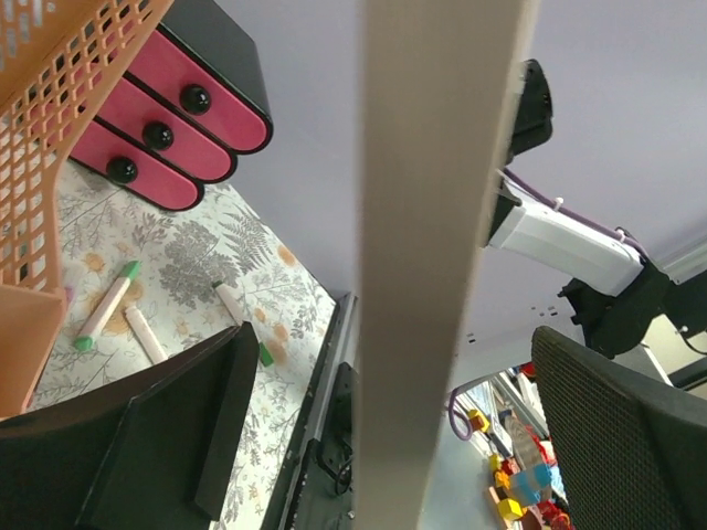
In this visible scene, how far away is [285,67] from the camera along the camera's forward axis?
781 millimetres

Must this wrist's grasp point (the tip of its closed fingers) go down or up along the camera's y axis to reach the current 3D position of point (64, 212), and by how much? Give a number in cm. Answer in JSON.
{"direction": "up", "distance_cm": 7.1}

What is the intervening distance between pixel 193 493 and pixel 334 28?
0.768m

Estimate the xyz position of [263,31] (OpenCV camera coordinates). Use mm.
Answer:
(-139, -366, 760)

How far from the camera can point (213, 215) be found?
699 millimetres

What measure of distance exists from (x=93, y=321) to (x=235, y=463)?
18.7 cm

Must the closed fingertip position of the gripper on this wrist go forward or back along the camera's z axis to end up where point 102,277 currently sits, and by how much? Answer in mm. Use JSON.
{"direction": "forward", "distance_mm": 330}

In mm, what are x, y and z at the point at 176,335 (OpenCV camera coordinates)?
(-183, 73, 510)

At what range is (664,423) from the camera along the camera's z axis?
0.069 meters

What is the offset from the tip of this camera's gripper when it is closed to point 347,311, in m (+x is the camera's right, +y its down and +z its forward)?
(-0.021, 0.065, 0.724)

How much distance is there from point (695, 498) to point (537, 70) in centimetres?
38.3

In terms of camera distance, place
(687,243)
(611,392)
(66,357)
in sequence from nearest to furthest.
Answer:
1. (611,392)
2. (66,357)
3. (687,243)

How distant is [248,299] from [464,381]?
0.302 metres

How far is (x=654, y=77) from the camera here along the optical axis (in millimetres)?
693

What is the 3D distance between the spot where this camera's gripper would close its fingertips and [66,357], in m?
0.356

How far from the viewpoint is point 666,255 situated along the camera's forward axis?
0.848 m

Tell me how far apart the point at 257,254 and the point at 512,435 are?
0.839 meters

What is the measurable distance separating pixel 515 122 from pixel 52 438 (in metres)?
0.396

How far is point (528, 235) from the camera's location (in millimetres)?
463

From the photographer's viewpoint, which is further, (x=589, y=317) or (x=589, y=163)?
(x=589, y=163)

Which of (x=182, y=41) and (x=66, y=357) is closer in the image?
(x=66, y=357)

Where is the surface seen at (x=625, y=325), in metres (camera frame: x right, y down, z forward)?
(0.311, 0.069, 0.513)

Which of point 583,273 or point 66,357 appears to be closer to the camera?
point 66,357

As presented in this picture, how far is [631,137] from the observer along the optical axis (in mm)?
741

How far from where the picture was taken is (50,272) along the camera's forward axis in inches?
13.24

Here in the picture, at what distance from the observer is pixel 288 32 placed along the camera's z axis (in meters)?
0.758

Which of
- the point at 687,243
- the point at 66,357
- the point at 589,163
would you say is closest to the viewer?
the point at 66,357
